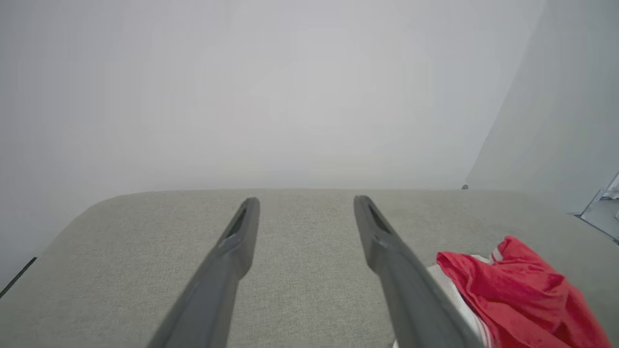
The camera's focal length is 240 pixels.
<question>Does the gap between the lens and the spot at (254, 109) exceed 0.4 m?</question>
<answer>yes</answer>
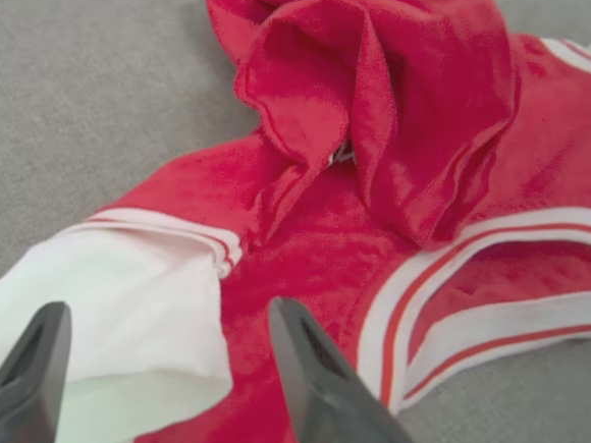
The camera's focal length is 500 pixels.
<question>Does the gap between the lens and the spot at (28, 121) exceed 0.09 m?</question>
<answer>yes</answer>
